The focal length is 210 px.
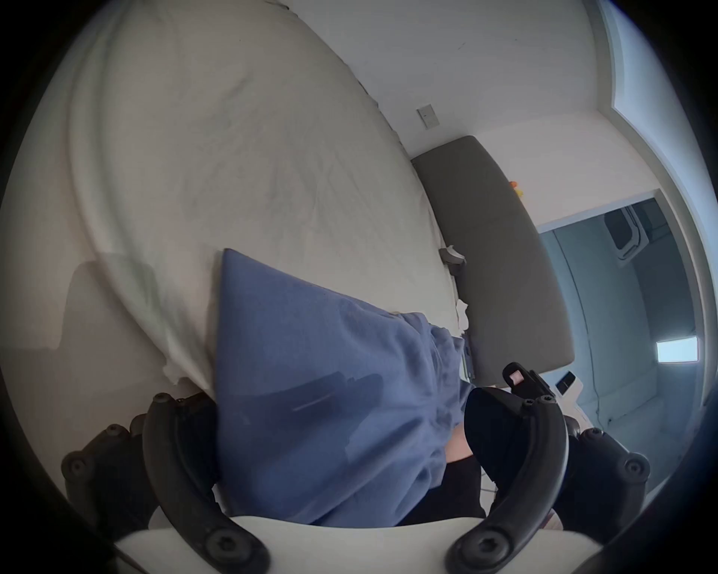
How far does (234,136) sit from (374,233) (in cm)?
19.3

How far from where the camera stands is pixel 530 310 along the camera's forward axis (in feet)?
2.348

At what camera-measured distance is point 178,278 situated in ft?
0.233

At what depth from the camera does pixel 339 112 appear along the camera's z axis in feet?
1.014

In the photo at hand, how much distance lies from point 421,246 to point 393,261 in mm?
249

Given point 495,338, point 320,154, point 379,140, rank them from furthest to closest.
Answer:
point 495,338, point 379,140, point 320,154

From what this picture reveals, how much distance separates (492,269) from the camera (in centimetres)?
85.5

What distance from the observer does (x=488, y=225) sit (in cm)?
90.9

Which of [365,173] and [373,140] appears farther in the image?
[373,140]

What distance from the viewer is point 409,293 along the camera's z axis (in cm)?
32.2

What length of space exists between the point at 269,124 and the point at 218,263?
0.461ft

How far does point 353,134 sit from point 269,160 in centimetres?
28.3

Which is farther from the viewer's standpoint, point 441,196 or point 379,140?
point 441,196

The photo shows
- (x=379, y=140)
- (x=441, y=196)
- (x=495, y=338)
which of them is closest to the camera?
(x=379, y=140)

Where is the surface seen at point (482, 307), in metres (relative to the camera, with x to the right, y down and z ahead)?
(0.548, 0.086, 0.849)

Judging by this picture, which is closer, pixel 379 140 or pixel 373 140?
pixel 373 140

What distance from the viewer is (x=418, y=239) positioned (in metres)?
0.500

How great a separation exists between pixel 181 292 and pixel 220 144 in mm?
97

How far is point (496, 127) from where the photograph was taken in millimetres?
1008

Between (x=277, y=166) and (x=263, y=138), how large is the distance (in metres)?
0.029

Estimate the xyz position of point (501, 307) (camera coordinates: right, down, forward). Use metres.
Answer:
(0.622, 0.084, 0.796)

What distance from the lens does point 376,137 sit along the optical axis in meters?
0.510

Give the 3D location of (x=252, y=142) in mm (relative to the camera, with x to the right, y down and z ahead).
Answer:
(-79, -108, 121)
